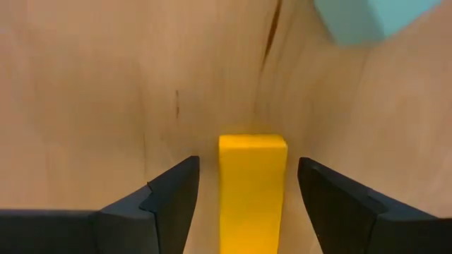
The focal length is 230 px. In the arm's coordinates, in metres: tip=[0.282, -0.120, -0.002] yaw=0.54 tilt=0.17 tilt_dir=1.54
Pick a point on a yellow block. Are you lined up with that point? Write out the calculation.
Yellow block: pixel (252, 184)
Spot straight below the gripper: (249, 168)
Gap right in the picture ≈ -0.001 m
Gap up in the picture ≈ -0.003 m
Picture right, in the arm's axes = (cos(yaw), sin(yaw)) = (cos(0.54), sin(0.54)) = (0.858, 0.514)
Picture up, in the arm's axes = (-sin(yaw), cos(yaw)) = (-0.514, 0.858)
Move = gap right · picture right + gap up · picture up = -0.001 · (0.858, 0.514) + (-0.003) · (-0.514, 0.858) = (0.001, -0.003) m
New position = tip + move = (0.282, -0.120) + (0.001, -0.003) = (0.283, -0.123) m
Distance to move = √(0.001² + (-0.003)²) = 0.003 m
Lined up (within 0.02 m)? 0.003 < 0.02, so yes
